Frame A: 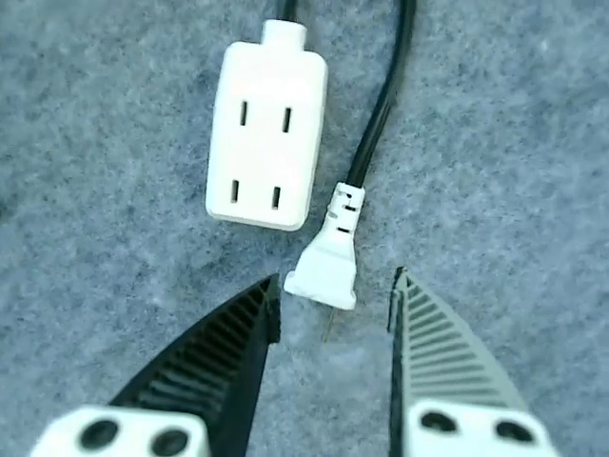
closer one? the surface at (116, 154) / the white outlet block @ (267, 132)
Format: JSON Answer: {"answer": "white outlet block @ (267, 132)"}
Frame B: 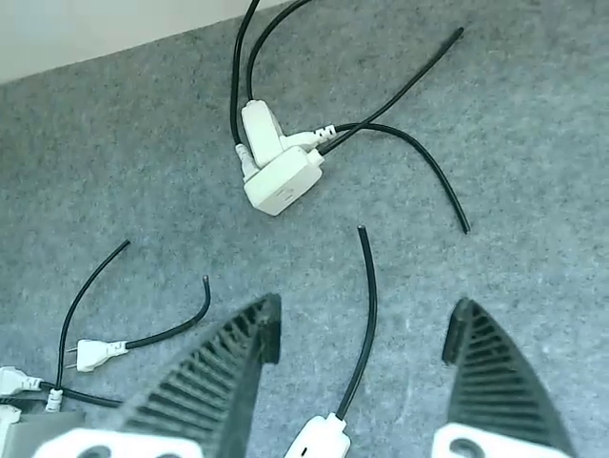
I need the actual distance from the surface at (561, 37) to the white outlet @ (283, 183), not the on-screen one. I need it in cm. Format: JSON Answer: {"answer_cm": 19.8}
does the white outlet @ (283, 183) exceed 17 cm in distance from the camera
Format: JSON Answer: {"answer": true}
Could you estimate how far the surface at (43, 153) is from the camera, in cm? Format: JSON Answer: {"answer_cm": 39.7}
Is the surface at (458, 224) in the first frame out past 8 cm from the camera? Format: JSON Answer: {"answer": true}
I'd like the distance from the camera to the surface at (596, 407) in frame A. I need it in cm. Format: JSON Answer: {"answer_cm": 15.4}
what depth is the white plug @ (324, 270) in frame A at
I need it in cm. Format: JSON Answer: {"answer_cm": 13.7}
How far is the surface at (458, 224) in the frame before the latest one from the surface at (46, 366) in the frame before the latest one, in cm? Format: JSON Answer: {"answer_cm": 16.4}
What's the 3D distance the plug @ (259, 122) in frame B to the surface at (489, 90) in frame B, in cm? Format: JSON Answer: {"answer_cm": 15.2}
